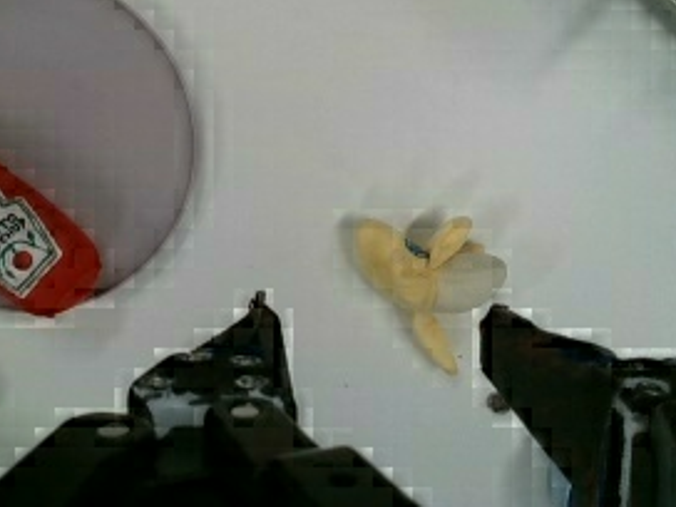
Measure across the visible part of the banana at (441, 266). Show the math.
Real size: about 7.4 cm
Opposite edges: (394, 304), (472, 242)
Size in pixels = sqrt((472 - 394)^2 + (304 - 242)^2) = 100 px
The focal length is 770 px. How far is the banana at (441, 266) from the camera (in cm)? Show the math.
Depth = focal length * real size / size in pixels = 770 * 7.4 / 100 = 57.0 cm
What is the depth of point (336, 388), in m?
0.575
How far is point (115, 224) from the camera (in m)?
0.557
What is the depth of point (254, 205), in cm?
57.2
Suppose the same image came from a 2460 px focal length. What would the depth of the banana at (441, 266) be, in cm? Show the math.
Depth = focal length * real size / size in pixels = 2460 * 7.4 / 100 = 182.0 cm
